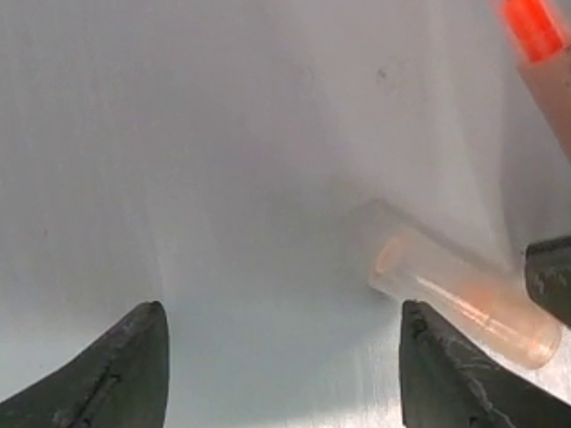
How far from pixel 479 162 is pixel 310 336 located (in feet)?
0.158

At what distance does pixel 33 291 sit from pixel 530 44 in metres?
0.099

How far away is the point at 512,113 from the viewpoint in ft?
0.499

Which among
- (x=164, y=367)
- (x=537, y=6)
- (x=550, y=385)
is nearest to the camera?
(x=537, y=6)

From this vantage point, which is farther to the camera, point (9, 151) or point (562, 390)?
point (562, 390)

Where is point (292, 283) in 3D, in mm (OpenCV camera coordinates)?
(1, 14, 154)

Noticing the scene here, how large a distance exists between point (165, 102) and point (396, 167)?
0.150ft

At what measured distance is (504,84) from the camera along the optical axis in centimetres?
15.1

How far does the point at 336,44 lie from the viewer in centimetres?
14.6

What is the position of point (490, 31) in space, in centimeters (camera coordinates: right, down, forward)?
(3.9, -3.5, 14.9)

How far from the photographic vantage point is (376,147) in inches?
5.93

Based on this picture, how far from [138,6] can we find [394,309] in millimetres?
76

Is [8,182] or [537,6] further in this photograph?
[8,182]

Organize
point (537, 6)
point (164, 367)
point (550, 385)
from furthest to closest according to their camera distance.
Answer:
point (550, 385)
point (164, 367)
point (537, 6)

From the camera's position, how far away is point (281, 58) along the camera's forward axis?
0.146m

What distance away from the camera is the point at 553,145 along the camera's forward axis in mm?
154

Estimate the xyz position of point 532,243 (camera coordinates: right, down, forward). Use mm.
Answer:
(50, 6, 157)

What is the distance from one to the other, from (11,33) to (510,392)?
104 mm

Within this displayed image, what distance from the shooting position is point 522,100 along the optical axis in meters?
0.152

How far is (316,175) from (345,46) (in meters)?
0.025

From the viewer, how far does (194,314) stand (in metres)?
0.153

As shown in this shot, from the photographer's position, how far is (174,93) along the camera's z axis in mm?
145

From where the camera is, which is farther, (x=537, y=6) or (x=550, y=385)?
(x=550, y=385)
